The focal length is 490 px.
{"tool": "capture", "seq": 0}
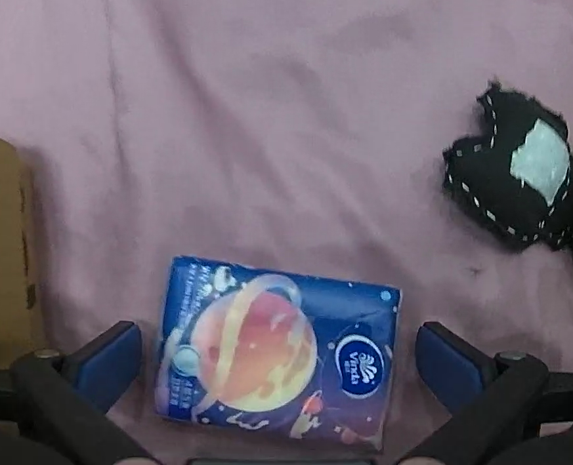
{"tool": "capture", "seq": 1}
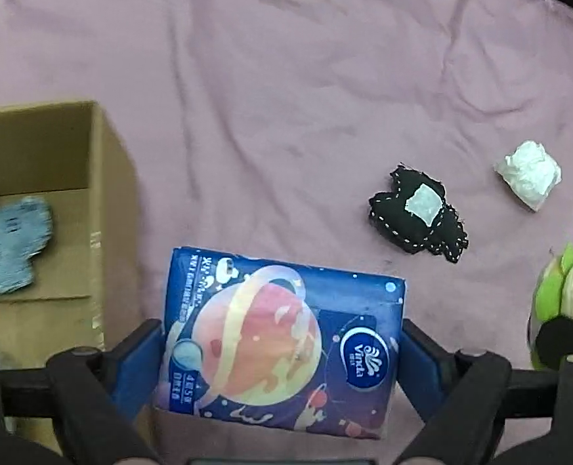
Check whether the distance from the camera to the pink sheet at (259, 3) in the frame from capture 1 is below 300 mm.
no
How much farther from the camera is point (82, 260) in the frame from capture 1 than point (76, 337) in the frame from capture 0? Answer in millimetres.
108 mm
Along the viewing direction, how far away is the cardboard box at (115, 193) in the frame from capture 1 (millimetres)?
228 mm
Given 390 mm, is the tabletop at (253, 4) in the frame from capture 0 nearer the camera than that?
yes
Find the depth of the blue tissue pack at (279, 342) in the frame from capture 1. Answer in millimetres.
133 mm
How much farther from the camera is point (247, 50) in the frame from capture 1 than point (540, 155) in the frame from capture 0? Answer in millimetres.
195 mm
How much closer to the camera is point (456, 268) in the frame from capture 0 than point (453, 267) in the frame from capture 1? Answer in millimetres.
150 mm
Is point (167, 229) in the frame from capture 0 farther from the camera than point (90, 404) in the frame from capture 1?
yes
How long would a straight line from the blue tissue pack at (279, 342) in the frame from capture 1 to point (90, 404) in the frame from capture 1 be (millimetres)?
64 mm
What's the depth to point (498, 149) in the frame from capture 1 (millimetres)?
354 mm
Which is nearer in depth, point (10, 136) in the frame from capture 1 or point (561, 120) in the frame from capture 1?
point (10, 136) in the frame from capture 1
